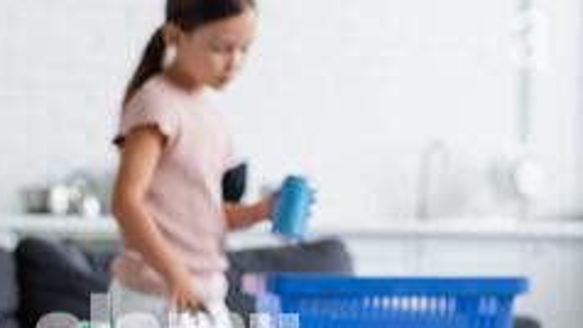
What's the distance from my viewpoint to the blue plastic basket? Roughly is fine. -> Approx. 3.3 m.
